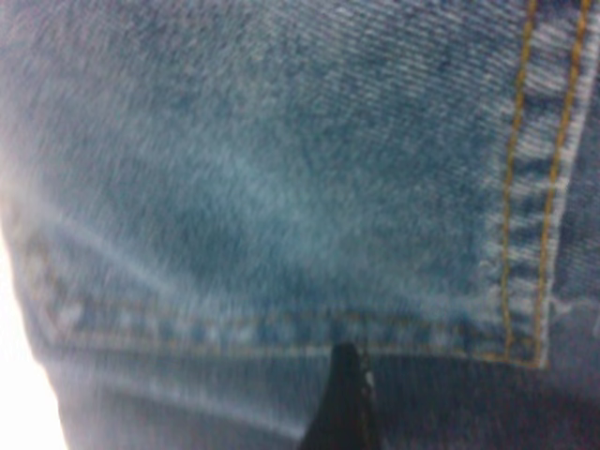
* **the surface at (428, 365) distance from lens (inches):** 4.3
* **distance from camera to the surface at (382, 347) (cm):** 11.0
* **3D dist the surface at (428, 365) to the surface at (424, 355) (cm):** 0.2
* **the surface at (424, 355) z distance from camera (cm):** 10.8
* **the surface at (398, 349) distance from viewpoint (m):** 0.112
